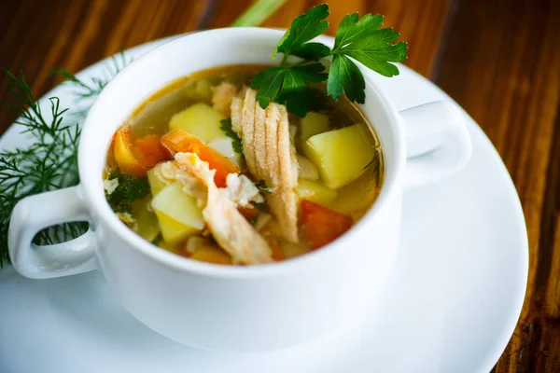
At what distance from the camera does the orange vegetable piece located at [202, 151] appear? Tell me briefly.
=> Maybe 35.1cm.
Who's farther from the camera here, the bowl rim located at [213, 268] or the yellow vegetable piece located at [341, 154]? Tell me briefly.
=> The yellow vegetable piece lies farther out.
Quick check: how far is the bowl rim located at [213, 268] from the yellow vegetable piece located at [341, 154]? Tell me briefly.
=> About 7.7cm.
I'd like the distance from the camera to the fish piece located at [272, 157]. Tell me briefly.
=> Around 34.7cm.
